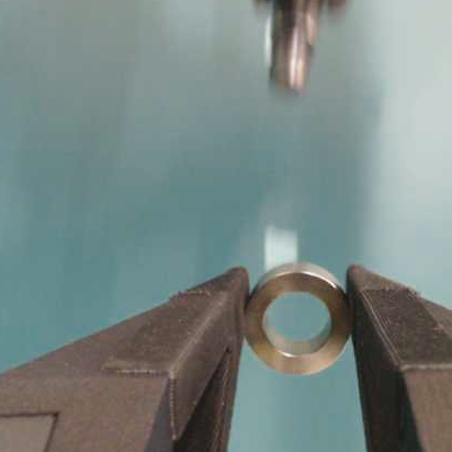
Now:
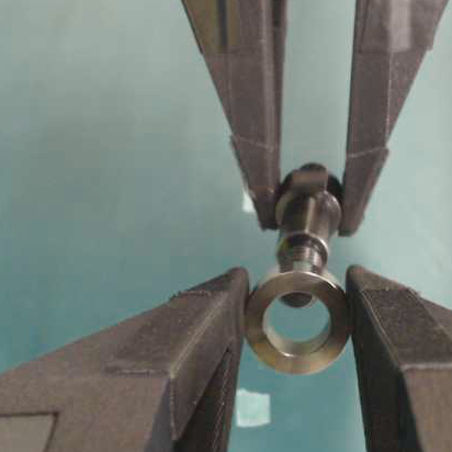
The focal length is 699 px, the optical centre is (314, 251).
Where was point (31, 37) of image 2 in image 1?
out of view
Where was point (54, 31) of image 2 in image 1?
out of view
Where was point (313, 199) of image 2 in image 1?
moved
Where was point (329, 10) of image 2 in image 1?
out of view
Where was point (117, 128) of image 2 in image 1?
[145, 16]
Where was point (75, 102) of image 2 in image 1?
out of view
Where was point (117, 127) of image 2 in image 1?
[145, 15]
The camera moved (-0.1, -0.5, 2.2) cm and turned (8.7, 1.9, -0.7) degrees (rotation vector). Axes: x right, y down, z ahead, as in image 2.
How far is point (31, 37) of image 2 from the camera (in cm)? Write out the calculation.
Match in image 1: out of view, so can't triangulate
Depth by eye: about 28.9 cm
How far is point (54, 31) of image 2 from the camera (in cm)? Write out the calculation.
Match in image 1: out of view, so can't triangulate
Depth by eye: about 29.1 cm
